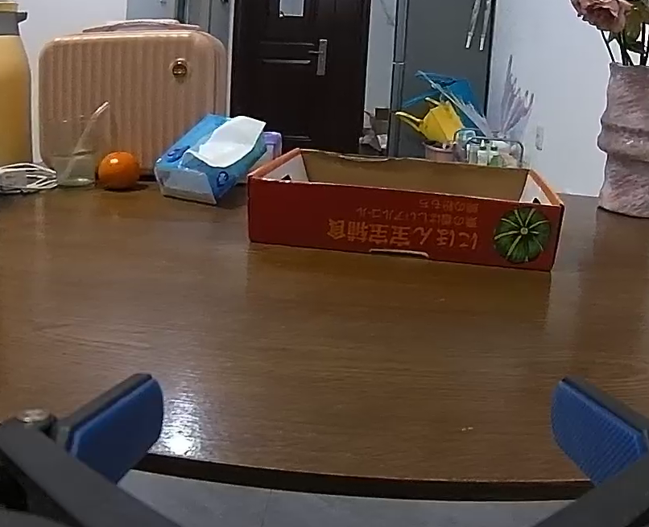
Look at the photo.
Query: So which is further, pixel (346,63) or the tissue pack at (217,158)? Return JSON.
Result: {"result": "pixel (346,63)"}
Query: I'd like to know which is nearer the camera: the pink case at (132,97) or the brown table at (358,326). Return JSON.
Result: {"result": "brown table"}
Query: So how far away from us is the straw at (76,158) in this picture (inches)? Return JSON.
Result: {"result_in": 33.6}
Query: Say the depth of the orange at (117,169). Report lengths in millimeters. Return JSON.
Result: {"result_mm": 836}
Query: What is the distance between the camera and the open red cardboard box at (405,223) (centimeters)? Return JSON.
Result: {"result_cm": 59.7}
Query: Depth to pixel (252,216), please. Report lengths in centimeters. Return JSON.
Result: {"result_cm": 62.8}
